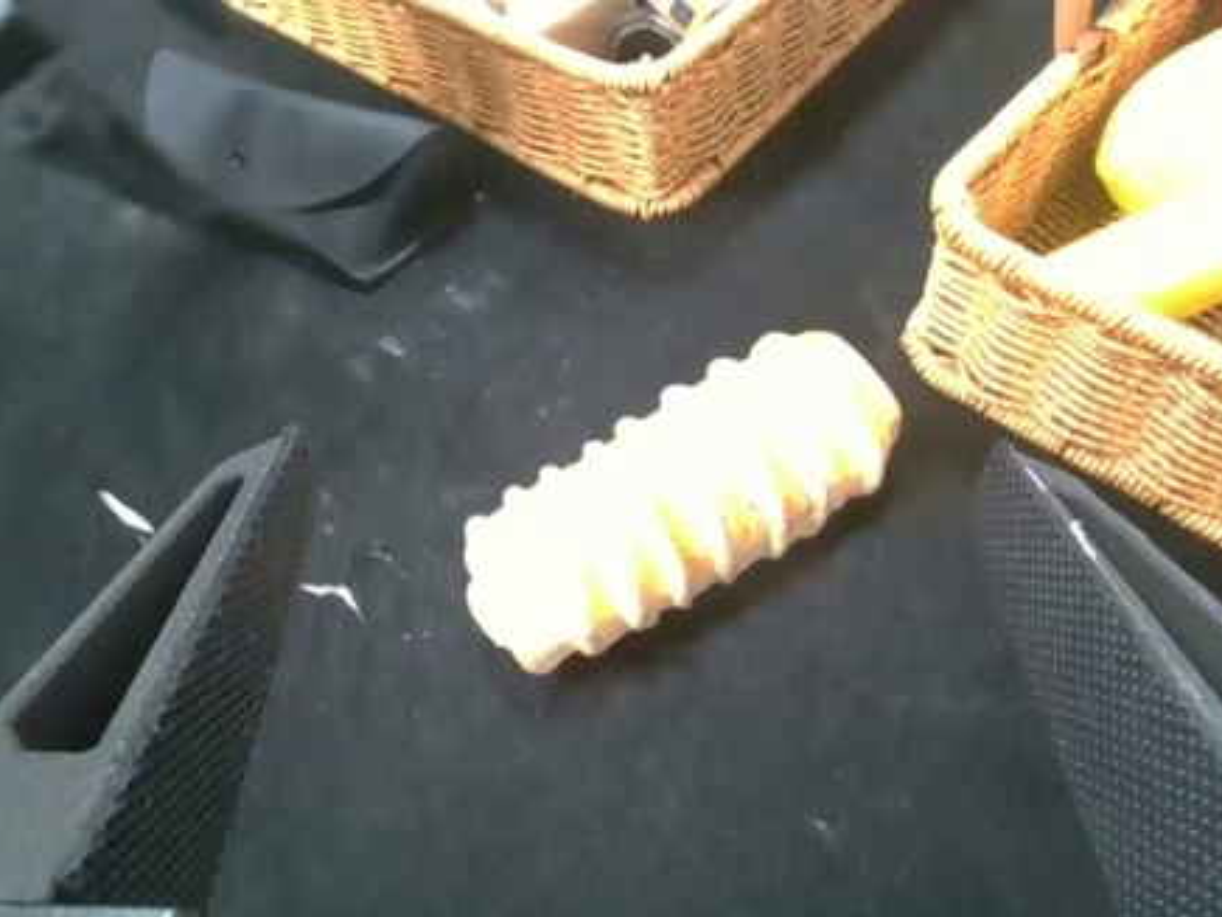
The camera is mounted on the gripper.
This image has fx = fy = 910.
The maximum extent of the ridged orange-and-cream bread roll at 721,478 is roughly 14.6 cm.
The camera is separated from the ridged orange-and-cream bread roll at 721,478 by 27.3 cm.
